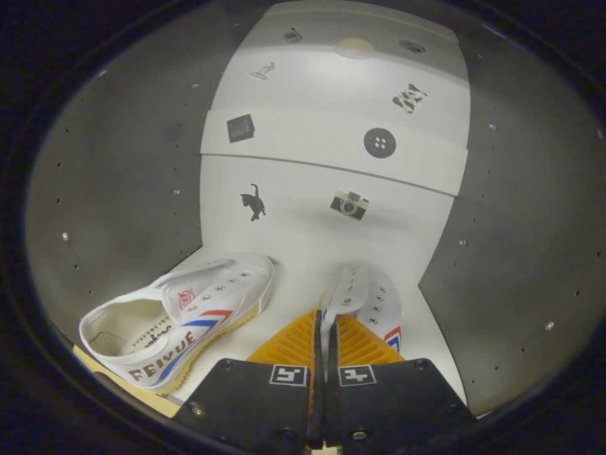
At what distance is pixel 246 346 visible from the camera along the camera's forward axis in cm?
14.0

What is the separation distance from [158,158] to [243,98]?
133 millimetres

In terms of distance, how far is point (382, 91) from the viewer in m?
0.178

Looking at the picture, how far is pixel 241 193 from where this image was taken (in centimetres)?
25.2

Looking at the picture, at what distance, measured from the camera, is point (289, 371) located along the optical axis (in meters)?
0.062

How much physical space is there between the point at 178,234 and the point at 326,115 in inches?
9.58

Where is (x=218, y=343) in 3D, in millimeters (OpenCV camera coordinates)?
(-75, 111, 139)

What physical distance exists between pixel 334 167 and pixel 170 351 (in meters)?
0.245

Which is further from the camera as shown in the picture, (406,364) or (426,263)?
(426,263)

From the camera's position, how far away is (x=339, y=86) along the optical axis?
0.607ft

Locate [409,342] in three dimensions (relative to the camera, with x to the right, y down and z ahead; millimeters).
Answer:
(107, 136, 160)

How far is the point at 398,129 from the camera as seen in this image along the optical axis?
191 millimetres

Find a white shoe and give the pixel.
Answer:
[367,299]

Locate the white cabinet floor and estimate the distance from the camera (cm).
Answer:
(291,253), 26.9 cm

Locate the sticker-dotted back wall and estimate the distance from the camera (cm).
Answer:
(336, 170), 22.2 cm

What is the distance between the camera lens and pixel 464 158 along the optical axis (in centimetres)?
18.1

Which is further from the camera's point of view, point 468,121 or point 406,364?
point 468,121

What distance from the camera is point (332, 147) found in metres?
0.213

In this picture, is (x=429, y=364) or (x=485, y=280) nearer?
(x=429, y=364)

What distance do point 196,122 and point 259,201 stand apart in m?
0.148
